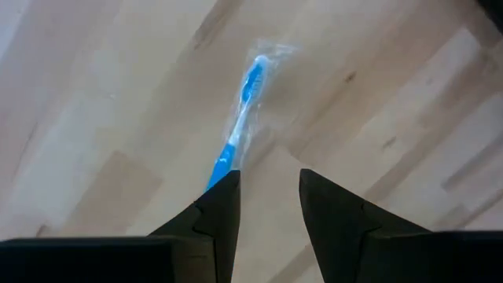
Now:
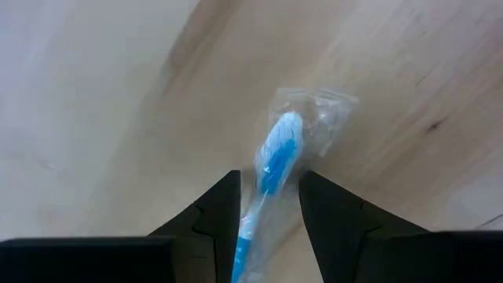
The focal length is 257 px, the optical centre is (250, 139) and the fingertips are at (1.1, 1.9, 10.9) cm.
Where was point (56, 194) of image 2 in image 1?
[111, 118]
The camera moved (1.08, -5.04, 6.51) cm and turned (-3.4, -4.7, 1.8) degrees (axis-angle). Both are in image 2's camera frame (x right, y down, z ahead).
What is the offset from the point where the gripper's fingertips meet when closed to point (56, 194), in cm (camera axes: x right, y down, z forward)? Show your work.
Same point in image 1: (111, 118)
Lens distortion: small
Without the rotation = (111, 118) rotated by (3.4, 4.7, -1.8) degrees = (136, 108)
Parallax in y = 108 - 194 = -86 px
Pixels from centre = 108 - 139 = -31 px
Depth = (focal length * move down - pixels from centre * move ahead) / parallax = (257 * (-5.04) - (-31) * 6.51) / (-86) = (-1295.28 - (-201.81)) / (-86) = -1093.47 / (-86) = 12.7 cm
Right of the camera = (x - centre x) * depth / focal length = (56 - 250) * 12.7 / 257 = -9.6 cm
Down from the camera = (y - centre y) * depth / focal length = (194 - 139) * 12.7 / 257 = 2.7 cm
From the fingertips = (right, down, depth) - fingertips = (-9.6, 2.7, 12.7) - (1.1, 1.9, 10.9) = (-10.7, 0.8, 1.8) cm
Would closing now pinch that exact spot? no
